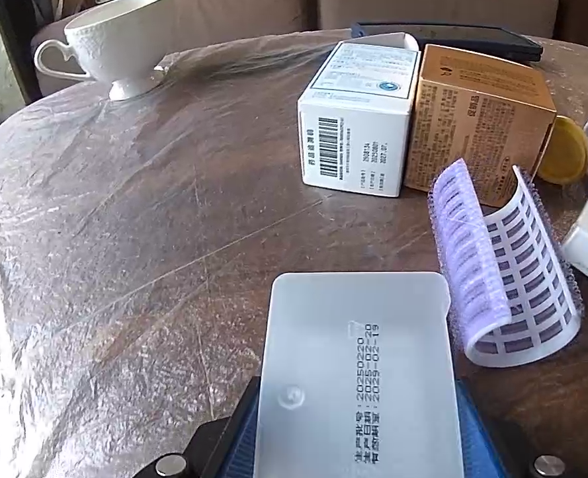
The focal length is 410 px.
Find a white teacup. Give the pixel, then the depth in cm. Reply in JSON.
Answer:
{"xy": [117, 43], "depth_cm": 23.4}

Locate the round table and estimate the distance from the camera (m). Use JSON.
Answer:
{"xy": [97, 258], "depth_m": 0.172}

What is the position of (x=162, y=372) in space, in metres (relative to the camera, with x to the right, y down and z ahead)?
(-0.047, 0.045, 0.132)

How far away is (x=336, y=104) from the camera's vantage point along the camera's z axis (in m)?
0.16

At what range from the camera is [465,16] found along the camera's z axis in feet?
3.94

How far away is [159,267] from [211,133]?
0.320 feet

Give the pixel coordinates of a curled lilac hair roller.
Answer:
(501, 271)

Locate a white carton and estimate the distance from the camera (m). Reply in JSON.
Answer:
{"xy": [355, 125], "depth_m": 0.159}

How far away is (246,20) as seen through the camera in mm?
1167

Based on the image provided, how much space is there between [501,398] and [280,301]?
3.11 inches

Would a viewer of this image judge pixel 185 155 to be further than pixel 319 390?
Yes

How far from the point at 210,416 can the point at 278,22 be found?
1.30m

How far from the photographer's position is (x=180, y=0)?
3.605 feet

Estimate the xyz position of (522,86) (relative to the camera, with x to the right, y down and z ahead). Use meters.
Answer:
(0.091, -0.067, 0.142)

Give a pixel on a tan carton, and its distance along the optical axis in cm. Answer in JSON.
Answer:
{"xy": [477, 125], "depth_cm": 14.8}

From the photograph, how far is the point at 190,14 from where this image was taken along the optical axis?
3.708ft

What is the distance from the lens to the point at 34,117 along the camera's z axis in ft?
0.98

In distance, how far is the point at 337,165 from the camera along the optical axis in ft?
0.58

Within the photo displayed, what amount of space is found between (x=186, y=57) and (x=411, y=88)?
0.23 m

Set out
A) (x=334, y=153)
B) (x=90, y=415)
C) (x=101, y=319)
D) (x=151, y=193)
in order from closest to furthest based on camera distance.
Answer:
(x=90, y=415) → (x=101, y=319) → (x=334, y=153) → (x=151, y=193)

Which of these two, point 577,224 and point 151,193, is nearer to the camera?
point 577,224

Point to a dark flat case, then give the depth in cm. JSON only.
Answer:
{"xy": [454, 38], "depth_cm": 27.9}

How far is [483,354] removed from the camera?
0.12 m
